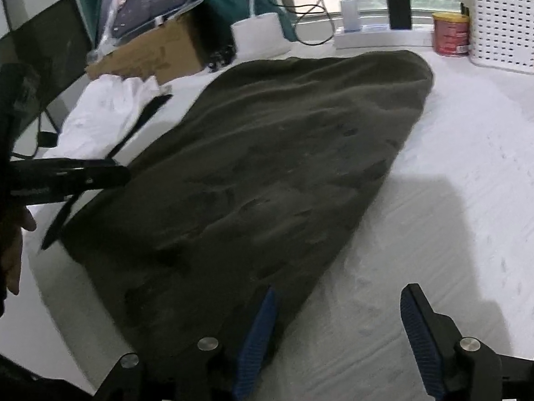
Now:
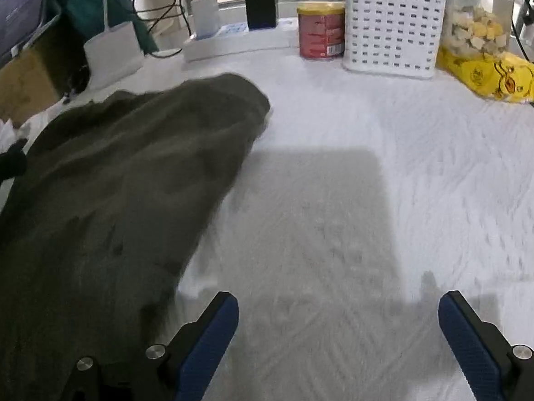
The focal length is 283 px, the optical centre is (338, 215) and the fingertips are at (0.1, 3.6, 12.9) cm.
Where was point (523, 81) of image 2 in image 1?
out of view
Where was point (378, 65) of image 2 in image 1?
[497, 61]
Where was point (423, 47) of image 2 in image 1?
[528, 49]
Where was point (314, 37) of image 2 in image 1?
[448, 38]
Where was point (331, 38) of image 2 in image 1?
[460, 40]
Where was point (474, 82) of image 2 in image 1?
out of view
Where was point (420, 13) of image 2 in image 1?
[524, 24]
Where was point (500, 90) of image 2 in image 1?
out of view
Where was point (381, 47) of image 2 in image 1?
[499, 48]
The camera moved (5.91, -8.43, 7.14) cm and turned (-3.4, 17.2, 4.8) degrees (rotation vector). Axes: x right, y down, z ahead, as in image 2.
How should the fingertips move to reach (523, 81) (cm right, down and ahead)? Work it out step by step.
In image 1: out of view, so can't triangulate
Estimated depth: about 21.1 cm
Right of the camera: about 18.3 cm
Down from the camera: about -13.2 cm
Offset = (right, down, depth) - fingertips = (18.3, -13.2, 21.1) - (0.1, 3.6, 12.9) = (18.2, -16.8, 8.2) cm
Would the fingertips close on that exact spot? no
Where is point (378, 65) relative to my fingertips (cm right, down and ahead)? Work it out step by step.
In image 1: (497, 61)
Lens distortion: too large to triangulate
Estimated depth: about 24.9 cm
Right of the camera: about 4.0 cm
Down from the camera: about -14.8 cm
Offset = (right, down, depth) - fingertips = (4.0, -14.8, 24.9) - (0.1, 3.6, 12.9) = (3.9, -18.4, 12.0) cm
Would the fingertips close on that exact spot? no
